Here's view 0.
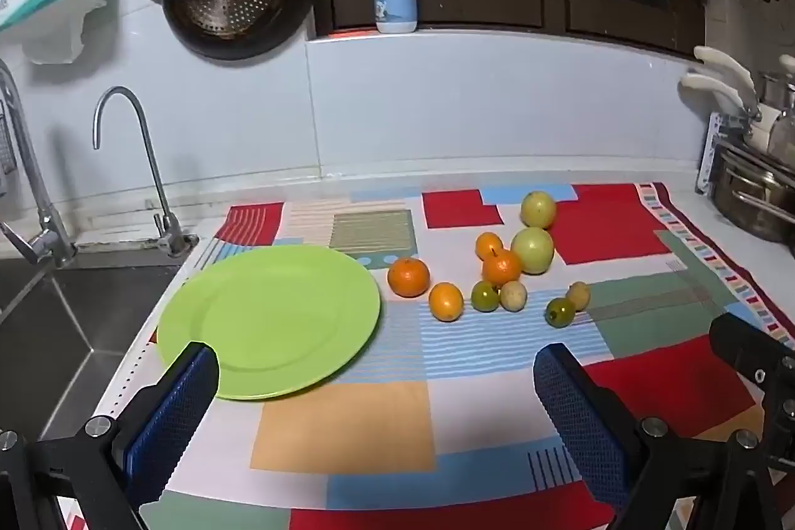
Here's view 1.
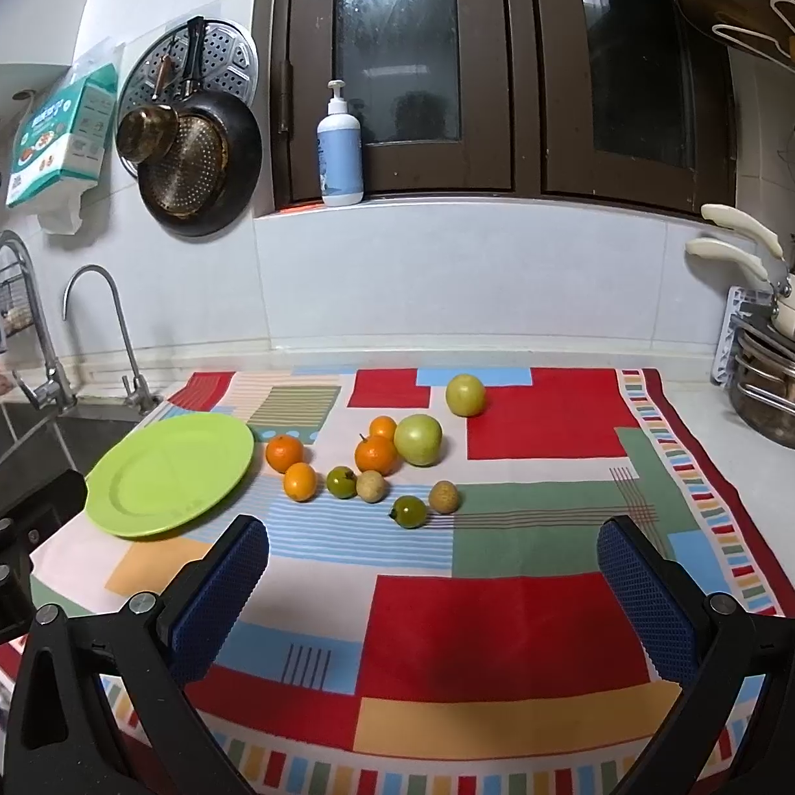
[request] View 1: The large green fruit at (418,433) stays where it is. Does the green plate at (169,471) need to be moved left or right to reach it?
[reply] right
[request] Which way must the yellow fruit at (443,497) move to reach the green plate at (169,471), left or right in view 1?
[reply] left
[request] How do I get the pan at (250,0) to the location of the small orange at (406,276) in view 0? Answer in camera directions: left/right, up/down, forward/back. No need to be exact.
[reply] right 189 mm, down 338 mm, back 32 mm
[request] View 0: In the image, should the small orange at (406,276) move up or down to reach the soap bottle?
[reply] up
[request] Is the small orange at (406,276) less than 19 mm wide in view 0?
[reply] nope
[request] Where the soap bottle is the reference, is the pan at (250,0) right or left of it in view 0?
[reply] left
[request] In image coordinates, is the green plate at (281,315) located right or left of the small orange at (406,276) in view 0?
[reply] left
